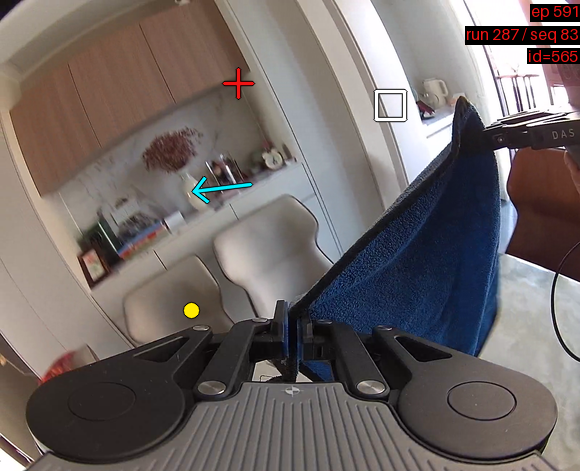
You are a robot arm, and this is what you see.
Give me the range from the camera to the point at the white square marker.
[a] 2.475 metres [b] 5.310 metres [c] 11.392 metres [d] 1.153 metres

d

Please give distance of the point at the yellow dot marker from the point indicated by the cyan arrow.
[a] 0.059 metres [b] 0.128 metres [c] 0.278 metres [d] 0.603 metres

d

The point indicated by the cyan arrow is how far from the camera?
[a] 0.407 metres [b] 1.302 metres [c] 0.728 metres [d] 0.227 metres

b

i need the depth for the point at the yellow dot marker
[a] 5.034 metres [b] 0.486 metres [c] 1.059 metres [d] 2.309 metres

c

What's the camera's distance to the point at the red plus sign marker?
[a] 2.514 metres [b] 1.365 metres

b

